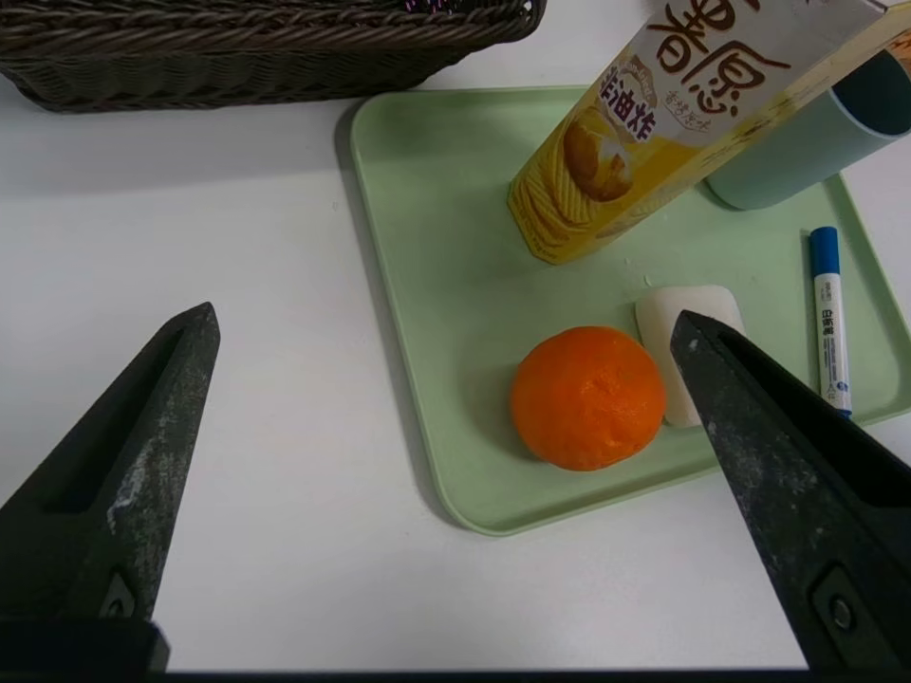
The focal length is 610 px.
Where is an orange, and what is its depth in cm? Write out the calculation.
Position in the image: (588, 395)
Endpoints: (519, 432), (654, 365)
Apparent size = sqrt((654 - 519)^2 + (432 - 365)^2) = 151 px
Physical size ≈ 7.3 cm
Depth = focal length * physical size / apparent size = 610 * 7.3 / 151 = 29.5 cm
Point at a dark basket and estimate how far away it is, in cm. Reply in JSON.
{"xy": [95, 55], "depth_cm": 24.9}
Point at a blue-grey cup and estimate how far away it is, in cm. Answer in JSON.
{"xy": [871, 96], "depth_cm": 38.0}
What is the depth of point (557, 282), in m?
0.379
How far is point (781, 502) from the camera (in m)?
0.090
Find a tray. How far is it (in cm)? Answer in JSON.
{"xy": [483, 300], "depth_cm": 36.2}
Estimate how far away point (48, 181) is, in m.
0.315
